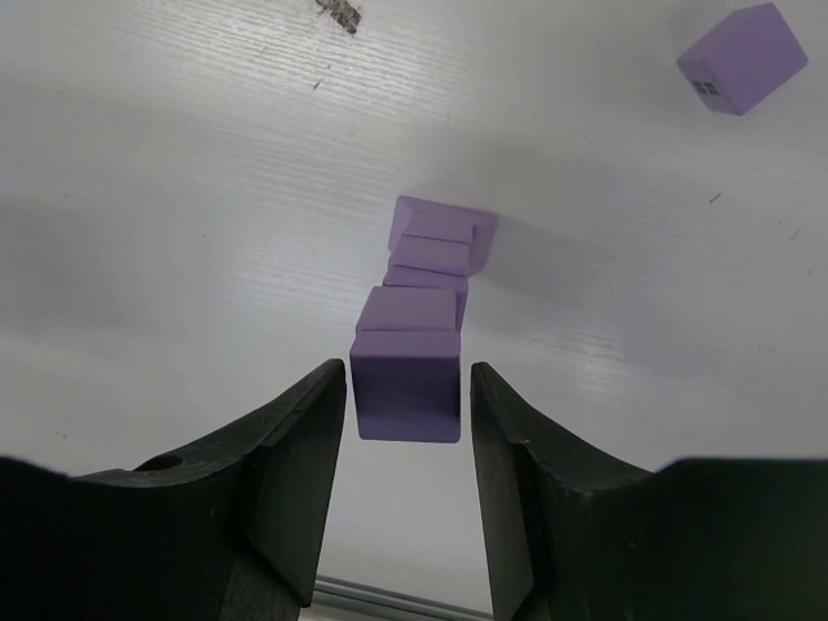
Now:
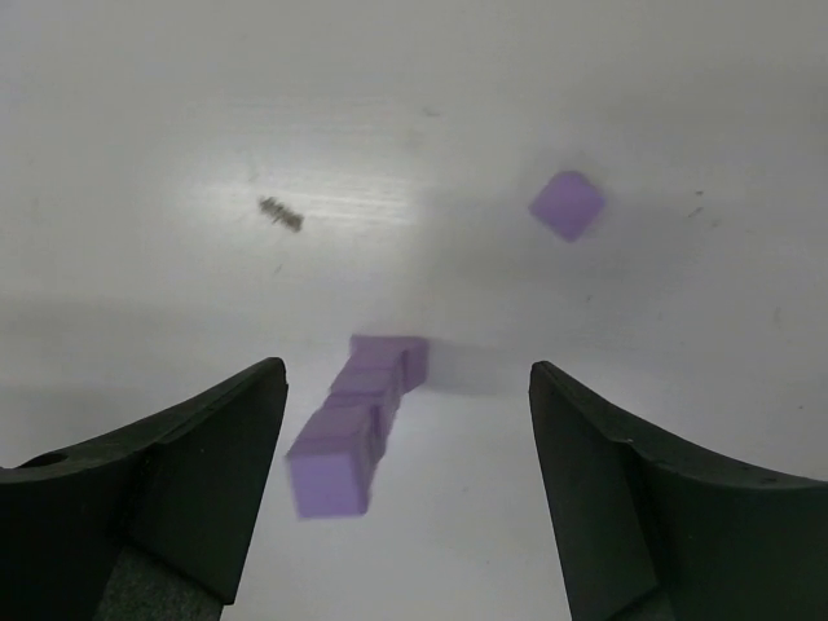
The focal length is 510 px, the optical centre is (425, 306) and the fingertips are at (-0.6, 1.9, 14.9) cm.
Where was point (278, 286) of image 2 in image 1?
[313, 111]
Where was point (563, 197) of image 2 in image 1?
[745, 45]
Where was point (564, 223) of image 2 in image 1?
[734, 84]
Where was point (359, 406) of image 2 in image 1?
[438, 290]
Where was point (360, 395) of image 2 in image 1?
[434, 273]
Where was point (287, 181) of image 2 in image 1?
out of view
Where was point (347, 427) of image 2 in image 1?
[431, 322]
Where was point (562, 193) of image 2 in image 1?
[744, 38]
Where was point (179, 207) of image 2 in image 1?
out of view
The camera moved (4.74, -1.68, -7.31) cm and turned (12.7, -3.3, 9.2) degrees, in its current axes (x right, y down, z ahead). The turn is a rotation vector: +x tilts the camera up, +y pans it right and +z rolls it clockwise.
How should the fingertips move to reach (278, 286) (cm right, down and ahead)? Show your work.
Match in image 1: (313, 111)
Lens distortion: small
Without the rotation = (313, 111) rotated by (-12.7, 3.3, -9.2) degrees = (329, 250)
Disparity in x = 329 - 278 = 51 px
Pixels from centre = 329 - 425 = -96 px
Depth = (focal length * move right - pixels from centre * move ahead) / disparity = (510 * 4.74 - (-96) * (-7.31)) / 51 = (2417.4 - 701.76) / 51 = 1715.64 / 51 = 33.6 cm
Right of the camera = (x - centre x) * depth / focal length = (278 - 425) * 33.6 / 510 = -9.7 cm
Down from the camera = (y - centre y) * depth / focal length = (286 - 306) * 33.6 / 510 = -1.3 cm
Offset = (right, down, depth) - fingertips = (-9.7, -1.3, 33.6) - (-0.6, 1.9, 14.9) = (-9.1, -3.2, 18.7) cm
Between the fingers? no
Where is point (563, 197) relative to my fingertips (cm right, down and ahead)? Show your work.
Match in image 1: (745, 45)
Lens distortion: small
Without the rotation = (745, 45) rotated by (-12.7, 3.3, -9.2) degrees = (720, 123)
Disparity in x = 720 - 563 = 157 px
Pixels from centre = 720 - 425 = 295 px
Depth = (focal length * move right - pixels from centre * move ahead) / disparity = (510 * 4.74 - 295 * (-7.31)) / 157 = (2417.4 - (-2156.45)) / 157 = 4573.85 / 157 = 29.1 cm
Right of the camera = (x - centre x) * depth / focal length = (563 - 425) * 29.1 / 510 = 7.9 cm
Down from the camera = (y - centre y) * depth / focal length = (197 - 306) * 29.1 / 510 = -6.2 cm
Offset = (right, down, depth) - fingertips = (7.9, -6.2, 29.1) - (-0.6, 1.9, 14.9) = (8.5, -8.1, 14.2) cm
Between the fingers? no
